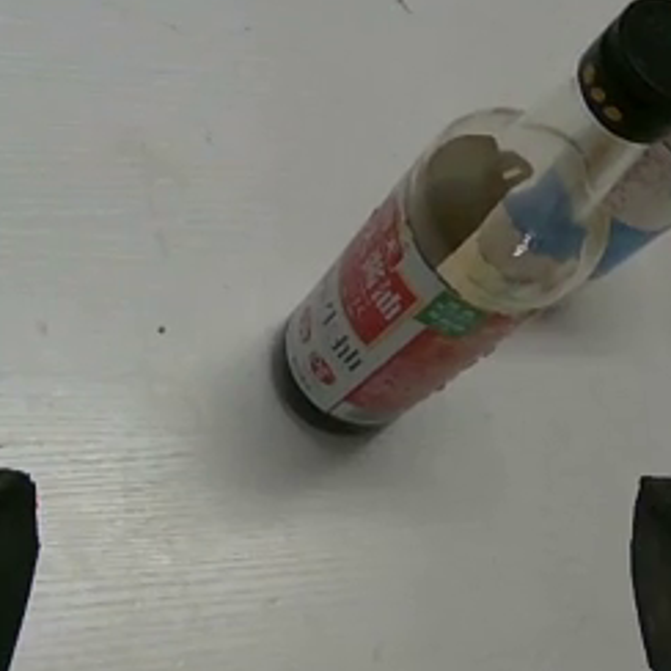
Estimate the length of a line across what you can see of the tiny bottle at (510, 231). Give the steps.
True span ≈ 6.2 cm
Opposite edges: (440, 136), (560, 297)
Span in pixels = √((560 - 440)² + (297 - 136)²) = 201 px
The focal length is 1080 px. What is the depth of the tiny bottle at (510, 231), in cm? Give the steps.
Distance = focal length · true span / span in pixels = 1080 · 6.2 / 201 = 33.3 cm
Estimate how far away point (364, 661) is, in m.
0.443
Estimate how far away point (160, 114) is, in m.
0.490
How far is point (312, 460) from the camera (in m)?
0.463
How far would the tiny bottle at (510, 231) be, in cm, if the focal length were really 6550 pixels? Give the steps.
Distance = focal length · true span / span in pixels = 6550 · 6.2 / 201 = 202.0 cm
